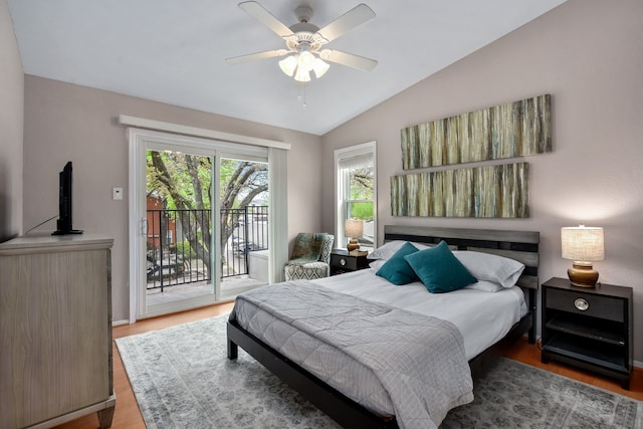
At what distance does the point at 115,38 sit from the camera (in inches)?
102

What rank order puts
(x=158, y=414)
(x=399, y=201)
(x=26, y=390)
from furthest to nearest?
(x=399, y=201), (x=158, y=414), (x=26, y=390)

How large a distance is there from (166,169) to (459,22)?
11.2 ft

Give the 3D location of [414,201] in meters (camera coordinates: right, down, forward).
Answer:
(1.12, -0.16, 3.78)

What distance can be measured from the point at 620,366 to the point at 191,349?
3.29 m

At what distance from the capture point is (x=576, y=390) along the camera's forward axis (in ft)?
6.98

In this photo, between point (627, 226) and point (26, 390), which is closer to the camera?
point (26, 390)

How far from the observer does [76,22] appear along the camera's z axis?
2381 millimetres

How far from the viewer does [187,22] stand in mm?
2488

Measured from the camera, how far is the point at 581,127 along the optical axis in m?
2.65

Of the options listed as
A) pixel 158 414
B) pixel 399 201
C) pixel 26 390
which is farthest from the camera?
pixel 399 201

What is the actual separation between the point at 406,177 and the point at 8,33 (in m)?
3.68

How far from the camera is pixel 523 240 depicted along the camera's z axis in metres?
2.89

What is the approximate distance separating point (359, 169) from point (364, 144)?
40 centimetres

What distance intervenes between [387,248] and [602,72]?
2426mm

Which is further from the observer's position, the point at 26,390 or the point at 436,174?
the point at 436,174

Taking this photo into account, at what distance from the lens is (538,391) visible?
6.95ft

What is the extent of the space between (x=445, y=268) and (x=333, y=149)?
2874 millimetres

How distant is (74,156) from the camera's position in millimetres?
3064

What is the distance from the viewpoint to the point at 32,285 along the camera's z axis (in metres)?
1.59

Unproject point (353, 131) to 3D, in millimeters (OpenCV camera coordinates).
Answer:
(465, -1226, 4605)

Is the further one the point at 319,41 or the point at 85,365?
the point at 319,41

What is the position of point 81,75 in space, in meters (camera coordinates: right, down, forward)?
(-2.27, -1.31, 2.96)
